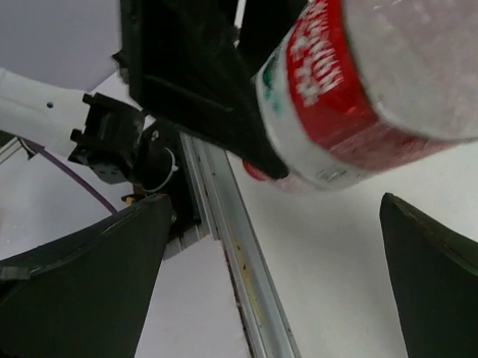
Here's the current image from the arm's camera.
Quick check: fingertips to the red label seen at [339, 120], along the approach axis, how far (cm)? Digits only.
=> 0.6
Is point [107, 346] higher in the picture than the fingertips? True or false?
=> False.
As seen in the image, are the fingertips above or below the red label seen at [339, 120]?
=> Below.
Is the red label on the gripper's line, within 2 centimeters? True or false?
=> False.
